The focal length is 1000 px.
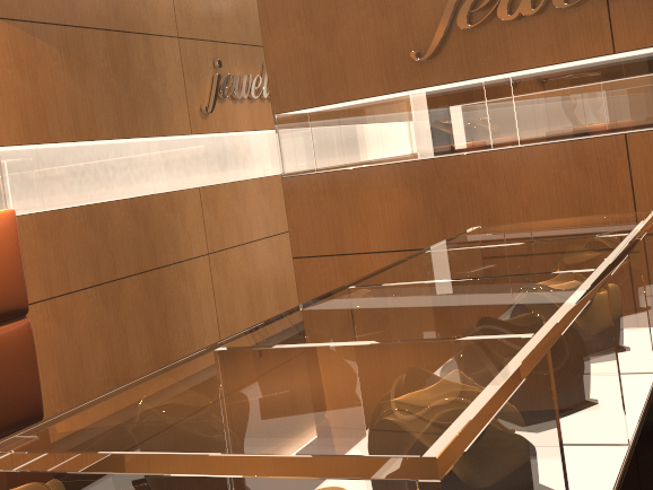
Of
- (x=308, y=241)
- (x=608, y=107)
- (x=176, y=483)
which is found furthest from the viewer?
(x=308, y=241)

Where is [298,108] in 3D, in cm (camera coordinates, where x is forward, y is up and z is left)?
(620, 85, 17)

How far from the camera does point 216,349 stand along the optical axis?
1751 millimetres

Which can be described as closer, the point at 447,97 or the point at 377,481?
the point at 377,481

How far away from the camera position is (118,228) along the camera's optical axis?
21.4 feet

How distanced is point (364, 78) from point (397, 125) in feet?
1.15

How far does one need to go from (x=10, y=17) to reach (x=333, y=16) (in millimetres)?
1918

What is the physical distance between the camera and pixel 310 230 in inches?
247

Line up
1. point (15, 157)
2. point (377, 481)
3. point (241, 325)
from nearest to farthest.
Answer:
point (377, 481) < point (15, 157) < point (241, 325)

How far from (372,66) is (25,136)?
2.08 m

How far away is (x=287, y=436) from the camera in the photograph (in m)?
1.14

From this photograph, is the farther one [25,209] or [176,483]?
[25,209]

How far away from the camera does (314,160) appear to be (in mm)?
6197

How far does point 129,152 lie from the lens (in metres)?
6.73

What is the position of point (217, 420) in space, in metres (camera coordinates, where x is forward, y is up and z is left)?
(1.25, -0.22, 0.14)

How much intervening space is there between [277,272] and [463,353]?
23.7 ft

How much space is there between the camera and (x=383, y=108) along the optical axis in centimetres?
588

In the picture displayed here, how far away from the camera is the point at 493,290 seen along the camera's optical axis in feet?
6.64

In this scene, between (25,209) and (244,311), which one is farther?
(244,311)

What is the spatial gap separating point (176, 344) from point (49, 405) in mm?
1452

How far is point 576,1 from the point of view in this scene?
5132 millimetres

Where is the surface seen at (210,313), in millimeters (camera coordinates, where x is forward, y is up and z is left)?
(7557, -515, 875)

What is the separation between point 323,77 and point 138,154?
1.55 meters
